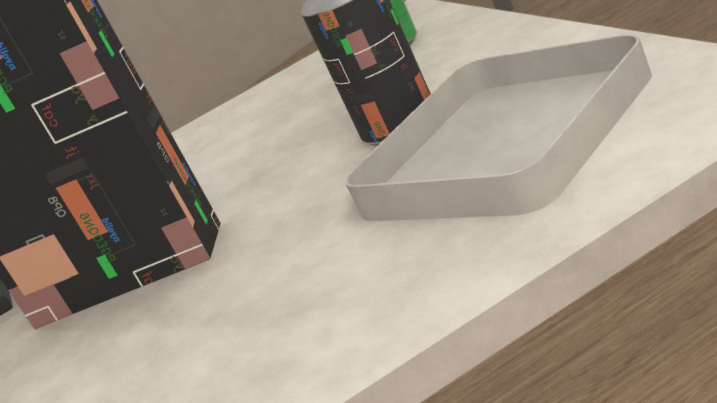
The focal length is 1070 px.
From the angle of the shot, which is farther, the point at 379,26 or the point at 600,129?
the point at 379,26

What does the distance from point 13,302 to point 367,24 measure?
14.88 inches

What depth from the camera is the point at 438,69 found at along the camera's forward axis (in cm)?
94.8

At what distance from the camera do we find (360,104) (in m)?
0.829

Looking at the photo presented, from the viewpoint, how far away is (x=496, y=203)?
0.655m

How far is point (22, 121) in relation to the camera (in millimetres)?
749

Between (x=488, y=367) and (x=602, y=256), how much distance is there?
4.738ft

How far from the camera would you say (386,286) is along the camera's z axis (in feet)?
2.108

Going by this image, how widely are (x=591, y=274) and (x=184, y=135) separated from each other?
2.006 feet

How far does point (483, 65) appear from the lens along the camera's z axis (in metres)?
0.837

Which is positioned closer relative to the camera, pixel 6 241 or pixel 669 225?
pixel 669 225

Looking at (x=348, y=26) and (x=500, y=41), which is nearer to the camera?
(x=348, y=26)

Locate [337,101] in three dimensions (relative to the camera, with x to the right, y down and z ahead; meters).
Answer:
(-0.020, -0.093, 0.994)

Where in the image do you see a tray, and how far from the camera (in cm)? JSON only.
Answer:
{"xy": [502, 133], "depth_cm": 76.0}

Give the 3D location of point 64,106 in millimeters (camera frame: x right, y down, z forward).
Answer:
(-204, -66, 744)

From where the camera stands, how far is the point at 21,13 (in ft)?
2.351

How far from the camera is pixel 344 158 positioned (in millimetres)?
857

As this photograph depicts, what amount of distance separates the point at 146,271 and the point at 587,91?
348 millimetres
